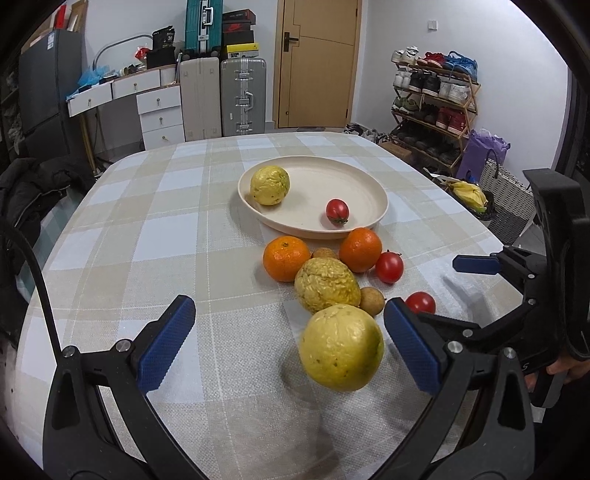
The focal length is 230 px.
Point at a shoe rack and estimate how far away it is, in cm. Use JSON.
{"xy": [435, 96], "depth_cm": 134.5}
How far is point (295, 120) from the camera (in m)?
2.677
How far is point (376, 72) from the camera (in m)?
2.182
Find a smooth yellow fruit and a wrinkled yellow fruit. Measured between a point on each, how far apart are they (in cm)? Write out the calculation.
Smooth yellow fruit: at (341, 347), depth ≈ 12.8 cm
Wrinkled yellow fruit: at (326, 284), depth ≈ 18.5 cm
Difference across the image ≈ 2.9 cm
Depth difference = 18.5 - 12.8 = 5.7 cm
Distance = √(difference across the image² + depth difference²) = √(2.9² + 5.7²) = 6.4 cm
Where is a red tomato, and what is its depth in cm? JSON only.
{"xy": [420, 303], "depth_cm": 18.5}
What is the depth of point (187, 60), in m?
1.404
